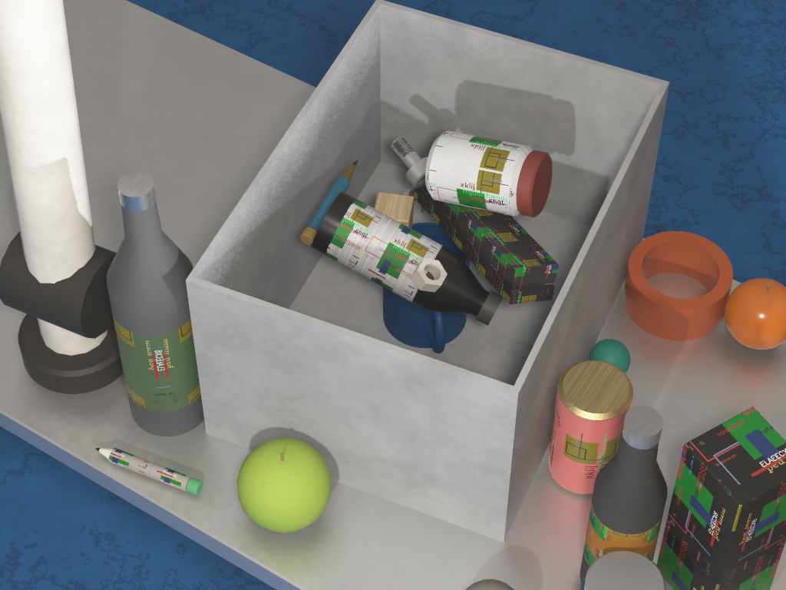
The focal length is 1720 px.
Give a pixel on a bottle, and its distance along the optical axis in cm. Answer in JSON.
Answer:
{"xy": [398, 259], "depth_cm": 155.5}

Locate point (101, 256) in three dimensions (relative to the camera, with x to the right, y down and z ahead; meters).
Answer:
(-0.266, -0.035, 1.566)

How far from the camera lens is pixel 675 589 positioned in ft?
4.941

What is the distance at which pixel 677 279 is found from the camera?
5.720ft

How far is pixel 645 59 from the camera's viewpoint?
2.987 m

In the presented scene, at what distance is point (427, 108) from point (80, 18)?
48.4 cm

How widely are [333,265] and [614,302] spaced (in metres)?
0.287

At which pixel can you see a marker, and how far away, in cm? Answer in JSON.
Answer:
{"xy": [153, 470], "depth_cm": 157.3}

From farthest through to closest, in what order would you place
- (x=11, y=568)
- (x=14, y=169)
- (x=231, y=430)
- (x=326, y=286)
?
(x=11, y=568), (x=326, y=286), (x=231, y=430), (x=14, y=169)

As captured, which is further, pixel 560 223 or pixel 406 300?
pixel 560 223

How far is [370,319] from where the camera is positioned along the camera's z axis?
5.591ft

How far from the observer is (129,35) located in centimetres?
198.2

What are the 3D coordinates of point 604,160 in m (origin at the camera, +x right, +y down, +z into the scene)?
(0.211, -0.133, 1.711)

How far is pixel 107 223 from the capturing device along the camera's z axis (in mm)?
1790

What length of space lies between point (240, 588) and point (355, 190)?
2.394 feet

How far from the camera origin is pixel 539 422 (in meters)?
1.521

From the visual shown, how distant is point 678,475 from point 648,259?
0.357m

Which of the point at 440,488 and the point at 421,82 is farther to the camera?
the point at 421,82

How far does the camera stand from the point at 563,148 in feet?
5.650
